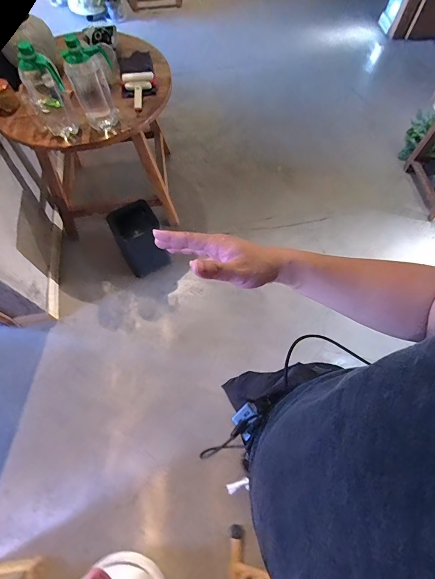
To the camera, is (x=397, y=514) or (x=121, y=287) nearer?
(x=397, y=514)

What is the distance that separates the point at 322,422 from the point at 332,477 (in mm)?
55

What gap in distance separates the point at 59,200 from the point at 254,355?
1.24 meters

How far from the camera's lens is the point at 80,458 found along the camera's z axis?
1324mm

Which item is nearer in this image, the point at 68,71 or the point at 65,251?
the point at 68,71

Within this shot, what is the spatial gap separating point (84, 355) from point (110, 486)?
1.939 feet

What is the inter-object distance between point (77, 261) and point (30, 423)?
2.824 feet

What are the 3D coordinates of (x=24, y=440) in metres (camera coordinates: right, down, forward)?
(-0.829, 0.651, 1.339)

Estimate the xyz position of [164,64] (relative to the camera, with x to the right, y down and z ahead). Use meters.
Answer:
(-0.247, -1.051, 1.452)

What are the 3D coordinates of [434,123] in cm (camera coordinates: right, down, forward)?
(132.3, -101.4, 190.4)

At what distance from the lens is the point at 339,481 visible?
0.24 m

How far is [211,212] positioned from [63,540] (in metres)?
1.77

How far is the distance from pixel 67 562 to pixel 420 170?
2.80m

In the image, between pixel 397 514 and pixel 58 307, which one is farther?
pixel 58 307

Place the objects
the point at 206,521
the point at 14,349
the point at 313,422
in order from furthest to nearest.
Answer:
the point at 14,349 > the point at 206,521 > the point at 313,422

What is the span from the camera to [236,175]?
6.716 ft

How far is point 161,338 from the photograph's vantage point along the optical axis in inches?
62.04

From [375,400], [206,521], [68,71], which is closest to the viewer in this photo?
[375,400]

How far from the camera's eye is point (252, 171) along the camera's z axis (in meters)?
2.05

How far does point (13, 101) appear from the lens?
1.28m

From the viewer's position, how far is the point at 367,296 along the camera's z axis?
408 mm

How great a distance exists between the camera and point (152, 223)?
1574 mm

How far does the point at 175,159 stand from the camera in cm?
213.6
